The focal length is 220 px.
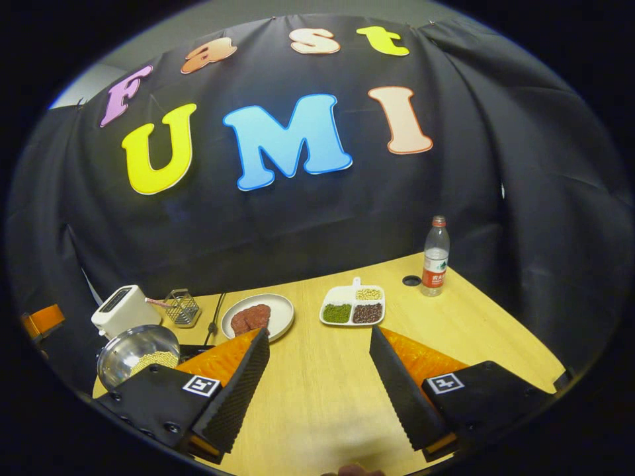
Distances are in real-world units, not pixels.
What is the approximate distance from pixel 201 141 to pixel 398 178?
2.129 feet

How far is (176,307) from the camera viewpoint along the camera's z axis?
483 millimetres

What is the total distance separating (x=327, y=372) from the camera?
33.2cm

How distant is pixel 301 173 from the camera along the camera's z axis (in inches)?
23.96

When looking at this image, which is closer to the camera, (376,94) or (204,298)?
(376,94)

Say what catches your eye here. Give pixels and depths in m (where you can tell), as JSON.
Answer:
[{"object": "black induction cooktop", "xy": [193, 349]}, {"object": "wire basket", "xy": [183, 308]}, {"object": "water bottle", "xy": [436, 258]}, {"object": "white toaster", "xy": [121, 309]}, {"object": "light wooden table", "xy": [489, 330], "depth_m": 0.302}]

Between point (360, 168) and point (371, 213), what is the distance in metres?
0.165

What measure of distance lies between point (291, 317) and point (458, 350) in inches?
15.34

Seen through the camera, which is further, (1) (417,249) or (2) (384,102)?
(1) (417,249)

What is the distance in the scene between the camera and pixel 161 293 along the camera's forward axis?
26.35 inches

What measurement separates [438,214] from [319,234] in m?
0.445

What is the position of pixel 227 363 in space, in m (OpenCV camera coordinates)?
(-0.048, 0.075, 0.087)

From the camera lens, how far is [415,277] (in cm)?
58.0

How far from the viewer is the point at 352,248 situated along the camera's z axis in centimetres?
70.4

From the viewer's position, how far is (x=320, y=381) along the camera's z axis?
312 millimetres

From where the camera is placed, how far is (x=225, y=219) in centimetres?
62.6

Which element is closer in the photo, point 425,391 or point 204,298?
point 425,391

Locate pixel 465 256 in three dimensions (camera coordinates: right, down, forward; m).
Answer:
(0.595, 0.082, 0.704)
